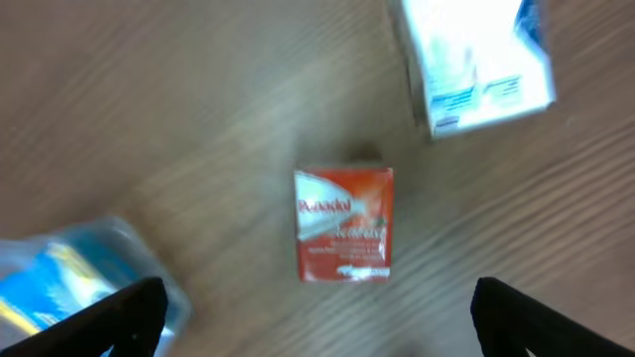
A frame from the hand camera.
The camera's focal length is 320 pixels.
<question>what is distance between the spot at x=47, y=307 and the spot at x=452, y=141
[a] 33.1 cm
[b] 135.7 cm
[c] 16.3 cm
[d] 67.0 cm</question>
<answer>a</answer>
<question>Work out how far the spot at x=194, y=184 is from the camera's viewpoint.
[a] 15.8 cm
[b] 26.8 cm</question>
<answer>b</answer>
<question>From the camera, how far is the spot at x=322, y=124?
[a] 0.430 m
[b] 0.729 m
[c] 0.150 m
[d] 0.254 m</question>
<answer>d</answer>
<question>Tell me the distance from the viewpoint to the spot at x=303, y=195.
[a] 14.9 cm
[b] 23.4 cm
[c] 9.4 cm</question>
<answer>b</answer>
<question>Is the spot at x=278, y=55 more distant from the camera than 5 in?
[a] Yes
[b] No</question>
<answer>a</answer>
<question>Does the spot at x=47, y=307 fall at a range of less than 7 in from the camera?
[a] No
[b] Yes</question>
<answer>a</answer>
